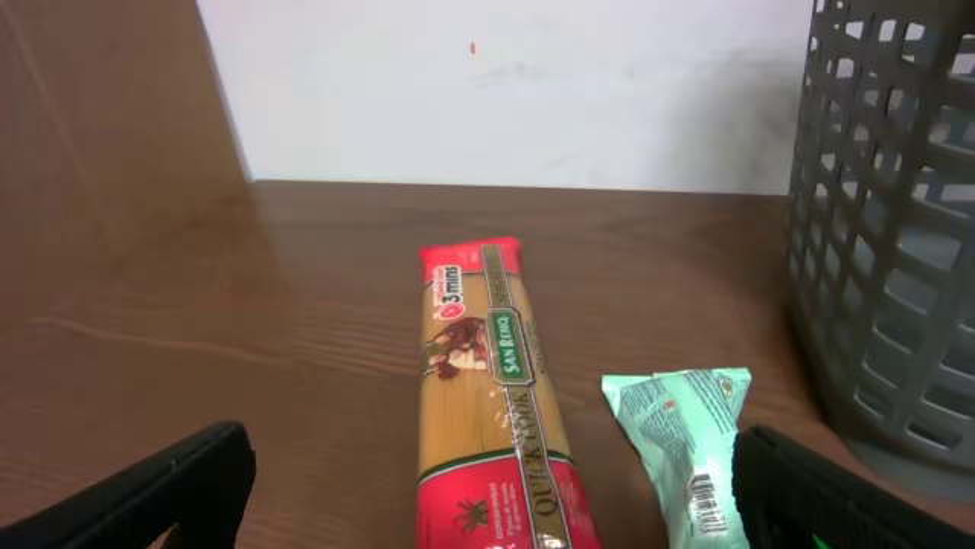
If I tell someone standing where the camera is to look left of the red-and-yellow spaghetti pack to find the green packet at pixel (687,443), is that correct advice?
=> no
Without any mirroring error, which side of the gripper does the green packet at pixel (687,443) show up on in the camera image, right or left?
=> right
